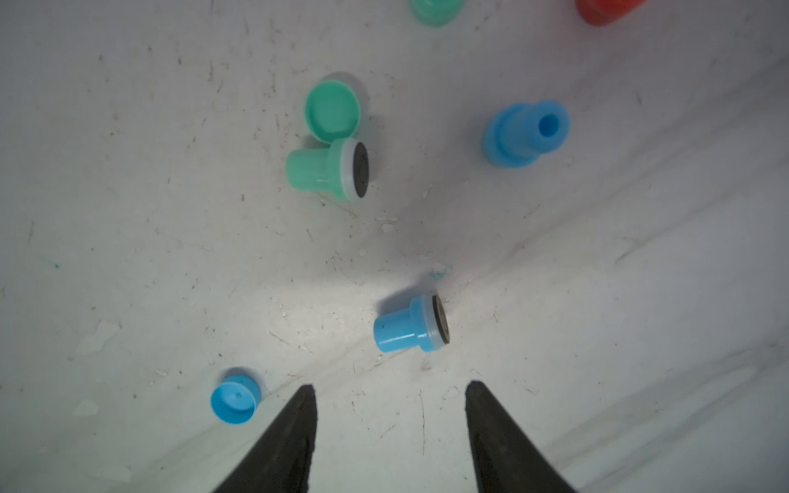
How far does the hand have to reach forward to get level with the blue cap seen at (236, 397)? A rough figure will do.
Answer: I'd say 5 centimetres.
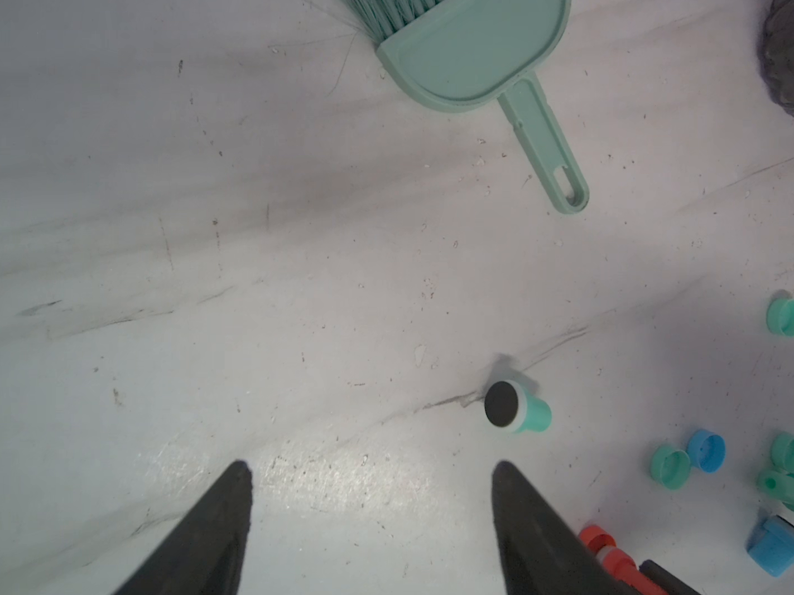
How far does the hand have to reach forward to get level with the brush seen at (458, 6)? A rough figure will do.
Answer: I'd say 17 centimetres.
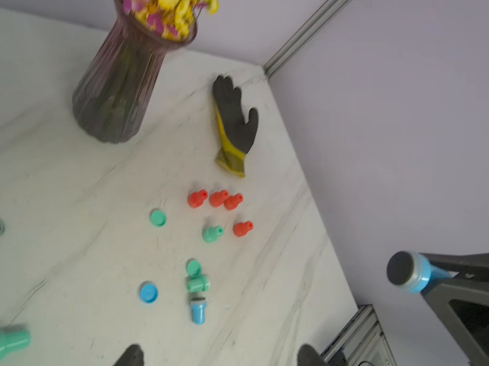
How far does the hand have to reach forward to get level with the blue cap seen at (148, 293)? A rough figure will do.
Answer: I'd say 24 centimetres.
